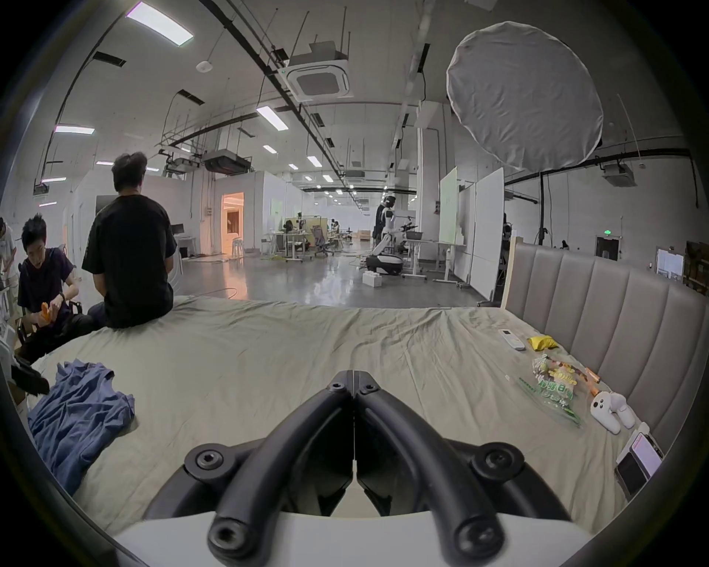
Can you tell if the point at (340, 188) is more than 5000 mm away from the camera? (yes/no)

Yes.

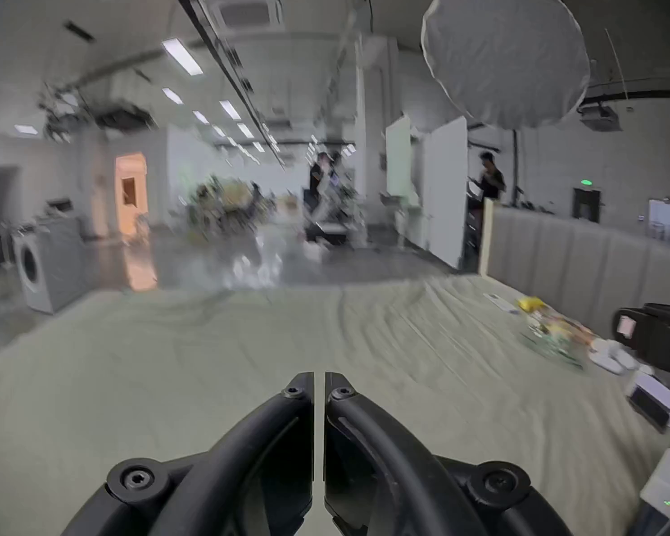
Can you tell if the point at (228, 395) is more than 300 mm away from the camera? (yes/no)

Yes.

